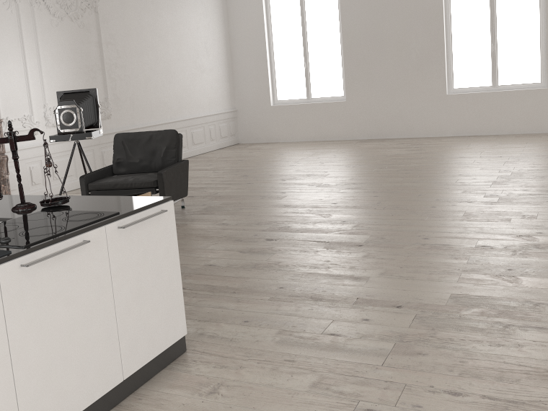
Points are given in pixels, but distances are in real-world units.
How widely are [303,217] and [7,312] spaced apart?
4.48 m

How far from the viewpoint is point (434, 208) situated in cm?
666

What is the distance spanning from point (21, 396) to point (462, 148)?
9.56 meters

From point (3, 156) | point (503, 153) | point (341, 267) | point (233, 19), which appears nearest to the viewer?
point (341, 267)

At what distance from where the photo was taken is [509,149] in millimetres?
10317

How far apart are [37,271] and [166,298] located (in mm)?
950

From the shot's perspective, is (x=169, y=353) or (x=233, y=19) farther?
(x=233, y=19)

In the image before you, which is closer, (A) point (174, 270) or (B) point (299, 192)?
(A) point (174, 270)

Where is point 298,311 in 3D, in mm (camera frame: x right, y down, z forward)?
(155, 667, 4088)

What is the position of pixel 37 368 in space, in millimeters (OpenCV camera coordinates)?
(-956, 659, 2561)

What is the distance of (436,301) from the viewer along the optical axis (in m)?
4.09

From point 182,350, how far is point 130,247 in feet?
2.57

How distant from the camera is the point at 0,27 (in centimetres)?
837

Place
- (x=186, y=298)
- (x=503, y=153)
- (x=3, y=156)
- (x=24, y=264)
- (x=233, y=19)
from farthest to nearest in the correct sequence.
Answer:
(x=233, y=19), (x=503, y=153), (x=3, y=156), (x=186, y=298), (x=24, y=264)

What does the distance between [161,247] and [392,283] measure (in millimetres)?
1835

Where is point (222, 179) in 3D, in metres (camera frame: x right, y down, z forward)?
(-0.79, -0.40, 9.65)

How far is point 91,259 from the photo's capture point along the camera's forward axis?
2.85 m

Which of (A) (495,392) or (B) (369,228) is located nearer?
(A) (495,392)

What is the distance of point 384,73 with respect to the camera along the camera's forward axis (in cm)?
1300

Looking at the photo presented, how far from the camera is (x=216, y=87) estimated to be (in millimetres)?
13745

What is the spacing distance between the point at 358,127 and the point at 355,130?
10cm

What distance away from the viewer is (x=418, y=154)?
10573 millimetres

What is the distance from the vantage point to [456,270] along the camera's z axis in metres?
4.65
